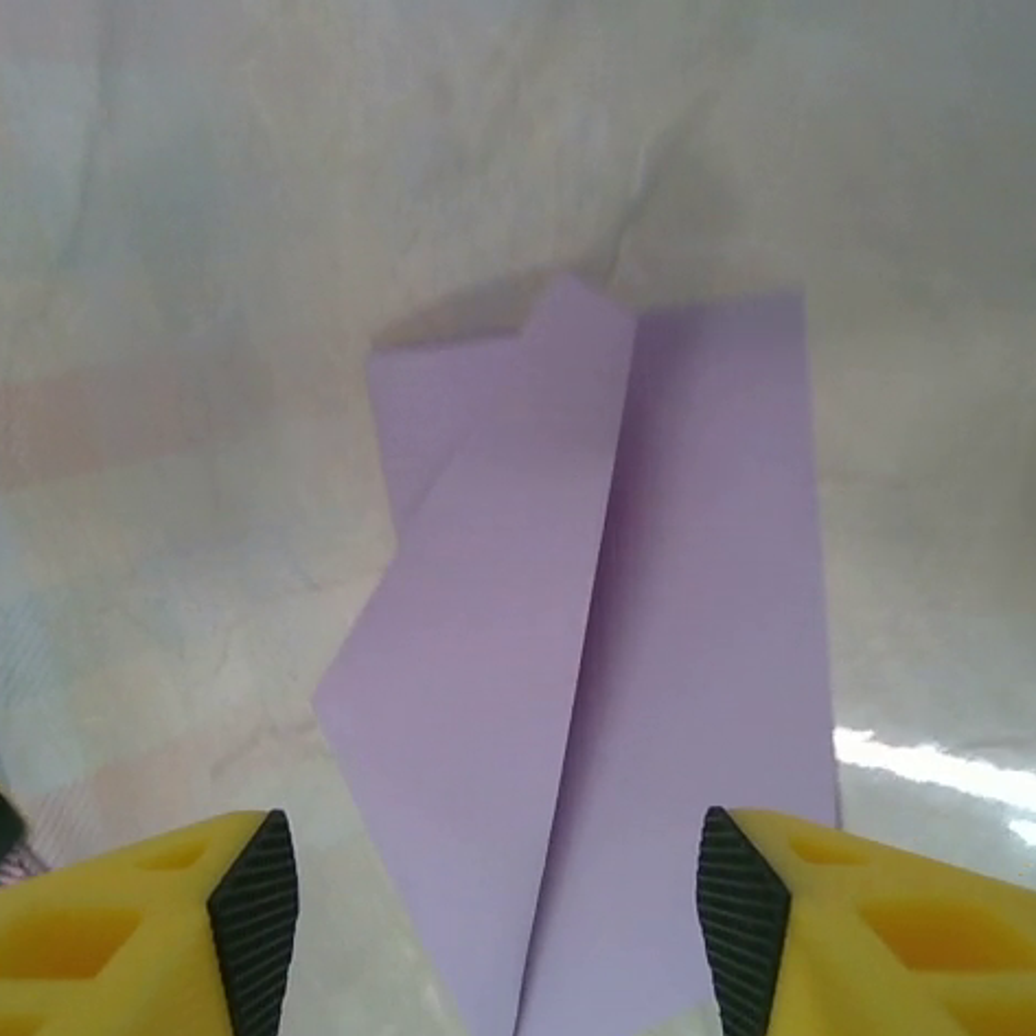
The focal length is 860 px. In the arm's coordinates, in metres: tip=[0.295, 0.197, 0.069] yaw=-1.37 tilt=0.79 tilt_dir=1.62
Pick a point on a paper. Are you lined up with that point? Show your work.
Paper: at (533, 837)
Spot straight below the gripper: (777, 653)
Offset right in the picture ≈ -0.051 m
Offset up in the picture ≈ -0.066 m
Picture right, in the arm's axes = (cos(yaw), sin(yaw)) = (cos(-1.37), sin(-1.37)) = (0.199, -0.980)
Picture up, in the arm's axes = (-sin(yaw), cos(yaw)) = (0.980, 0.199)
Move = offset right × picture right + offset up × picture up = -0.051 × (0.199, -0.980) + (-0.066) × (0.980, 0.199) = (-0.075, 0.037) m
Target = tip + move = (0.295, 0.197) + (-0.075, 0.037) = (0.220, 0.234) m
Distance to move = √((-0.075)² + 0.037²) = 0.084 m
Lined up (within 0.02 m)? 0.084 ≥ 0.02, so no
